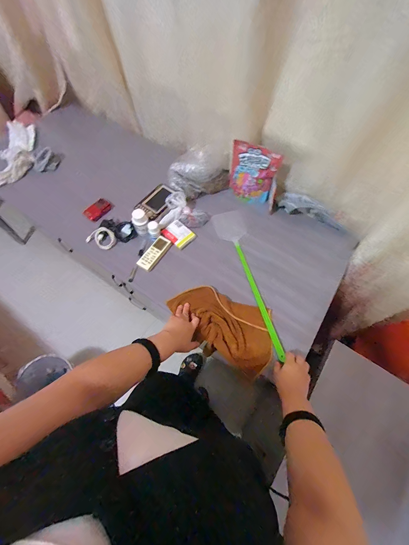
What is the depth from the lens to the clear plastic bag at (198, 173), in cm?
79.4
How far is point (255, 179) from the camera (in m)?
0.74
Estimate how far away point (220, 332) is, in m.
0.64
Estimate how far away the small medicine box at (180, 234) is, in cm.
77.4
